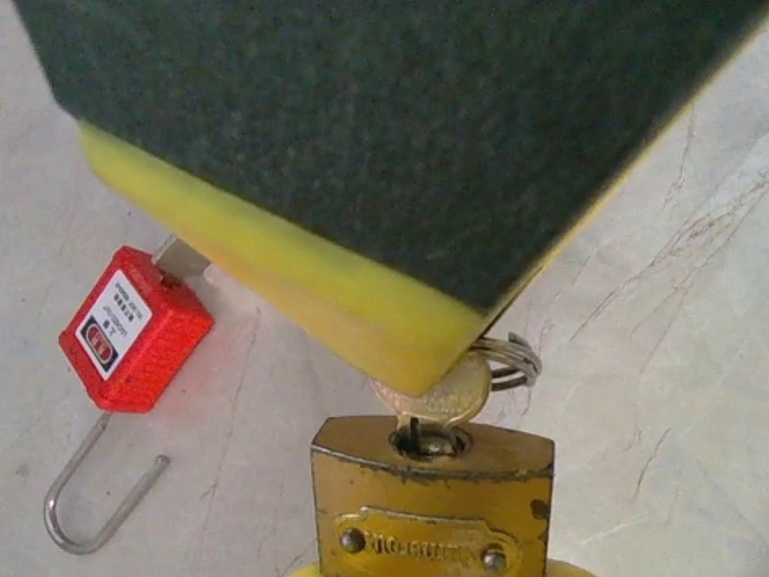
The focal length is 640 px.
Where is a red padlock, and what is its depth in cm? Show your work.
Position in the image: (140, 323)
Opposite edges: (88, 391), (172, 277)
Size in pixels = √((172 - 88)² + (391 - 277)²) = 142 px
Real size ≈ 4.8 cm
Depth = focal length · real size / size in pixels = 640 · 4.8 / 142 = 21.6 cm
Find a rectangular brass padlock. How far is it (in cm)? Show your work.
Position in the image: (434, 543)
Opposite edges: (317, 518), (546, 537)
Size in pixels = √((546 - 317)² + (537 - 518)²) = 230 px
Real size ≈ 2.9 cm
Depth = focal length · real size / size in pixels = 640 · 2.9 / 230 = 8.1 cm
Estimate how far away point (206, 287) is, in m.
0.23
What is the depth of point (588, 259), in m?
0.17
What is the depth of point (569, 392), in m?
0.17
